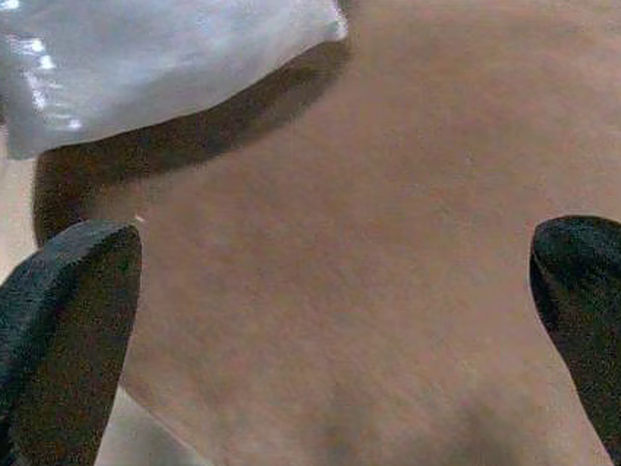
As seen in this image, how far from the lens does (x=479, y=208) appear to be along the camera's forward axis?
420 mm

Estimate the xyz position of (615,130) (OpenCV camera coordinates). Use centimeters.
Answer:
(23.8, -8.0, 46.3)

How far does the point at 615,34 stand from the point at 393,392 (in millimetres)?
396

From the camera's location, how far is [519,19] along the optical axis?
54.5 cm

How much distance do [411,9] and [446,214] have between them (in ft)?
0.81

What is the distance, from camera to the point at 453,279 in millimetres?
395

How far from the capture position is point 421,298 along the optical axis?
15.38 inches

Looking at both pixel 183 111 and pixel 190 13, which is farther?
pixel 183 111

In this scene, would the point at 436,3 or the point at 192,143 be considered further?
the point at 436,3

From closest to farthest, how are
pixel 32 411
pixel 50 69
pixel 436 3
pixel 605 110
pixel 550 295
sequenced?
pixel 32 411
pixel 550 295
pixel 50 69
pixel 605 110
pixel 436 3

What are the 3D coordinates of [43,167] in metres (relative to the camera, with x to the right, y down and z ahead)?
(-0.240, -0.059, 0.518)

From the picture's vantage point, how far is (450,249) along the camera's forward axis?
1.326ft

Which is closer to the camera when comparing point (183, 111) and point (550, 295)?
point (550, 295)

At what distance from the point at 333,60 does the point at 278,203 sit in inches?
6.42

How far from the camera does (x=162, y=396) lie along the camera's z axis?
0.41m

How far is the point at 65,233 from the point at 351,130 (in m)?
0.39

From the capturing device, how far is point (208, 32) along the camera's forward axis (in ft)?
1.22

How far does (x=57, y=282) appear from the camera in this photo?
0.07 metres

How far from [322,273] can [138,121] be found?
0.17 metres

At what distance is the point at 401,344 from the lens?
15.00 inches

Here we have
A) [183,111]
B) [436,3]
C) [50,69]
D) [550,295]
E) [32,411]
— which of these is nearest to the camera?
[32,411]

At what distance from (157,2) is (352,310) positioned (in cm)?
23.0

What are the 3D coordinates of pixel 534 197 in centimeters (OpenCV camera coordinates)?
(15.8, -2.5, 42.4)
